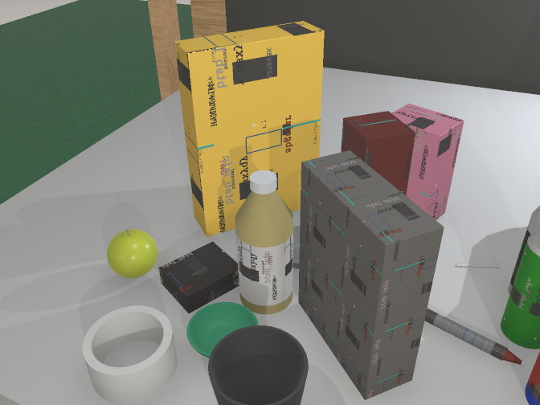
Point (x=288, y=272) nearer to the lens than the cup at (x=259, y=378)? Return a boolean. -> False
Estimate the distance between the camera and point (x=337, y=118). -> 1.108 m.
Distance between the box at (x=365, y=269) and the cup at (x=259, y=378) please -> 0.156 m.
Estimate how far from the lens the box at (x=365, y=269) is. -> 0.468 m.
